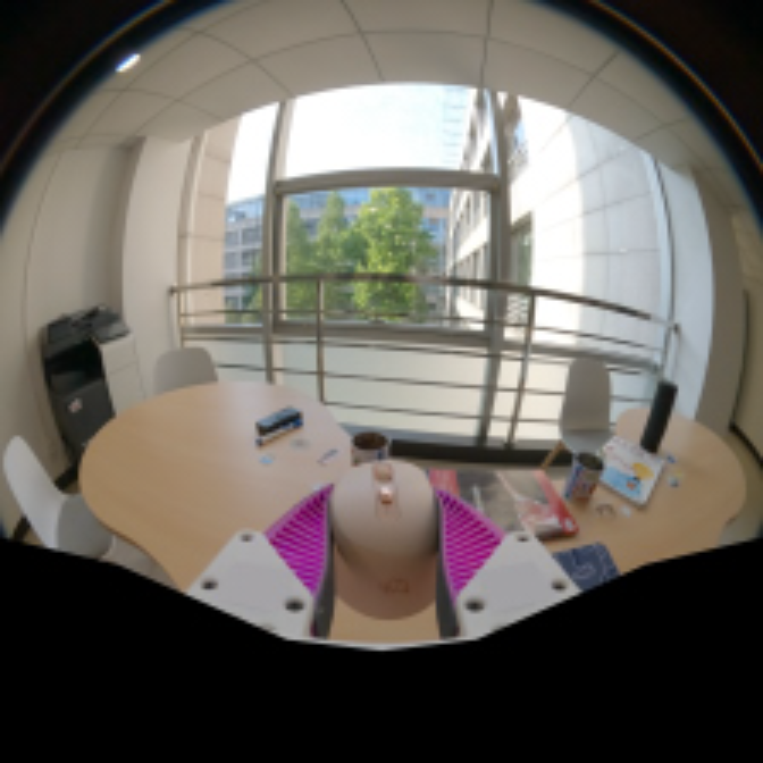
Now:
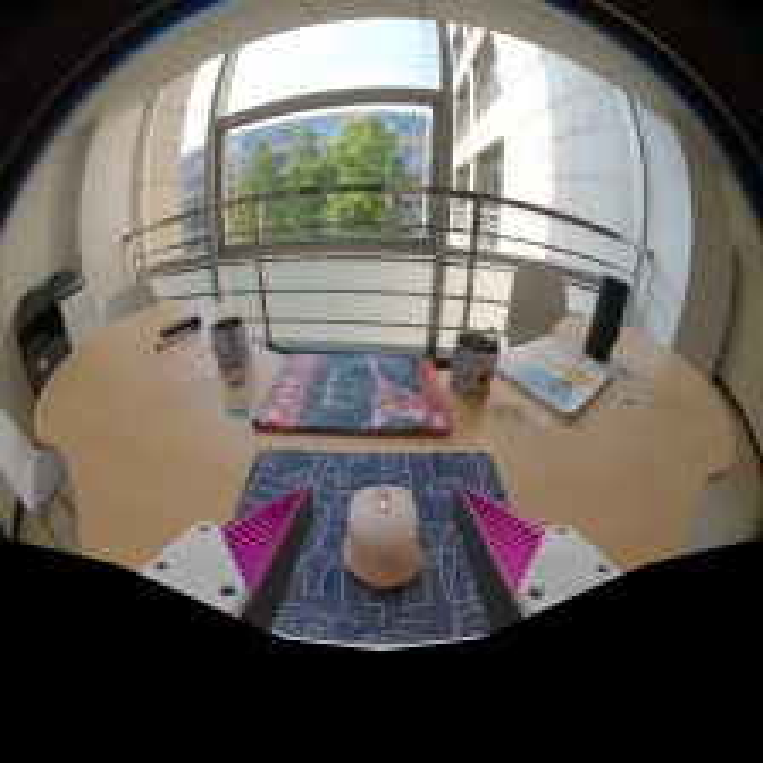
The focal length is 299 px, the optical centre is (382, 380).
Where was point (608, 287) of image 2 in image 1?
[660, 391]
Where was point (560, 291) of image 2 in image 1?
[605, 379]
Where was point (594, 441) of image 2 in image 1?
[657, 519]
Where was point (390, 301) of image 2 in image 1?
[445, 392]
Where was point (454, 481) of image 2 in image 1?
[589, 566]
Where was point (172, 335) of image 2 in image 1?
[273, 431]
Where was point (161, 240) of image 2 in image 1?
[210, 301]
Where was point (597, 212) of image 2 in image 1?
[631, 294]
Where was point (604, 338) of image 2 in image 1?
[656, 434]
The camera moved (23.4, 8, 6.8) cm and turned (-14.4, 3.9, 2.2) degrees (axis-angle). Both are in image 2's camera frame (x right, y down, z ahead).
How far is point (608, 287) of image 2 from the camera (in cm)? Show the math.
In image 1: (660, 391)
Lens distortion: too large to triangulate
Depth ≈ 52.5 cm
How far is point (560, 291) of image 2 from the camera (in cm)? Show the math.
In image 1: (605, 379)
Lens distortion: too large to triangulate
Depth ≈ 128.4 cm
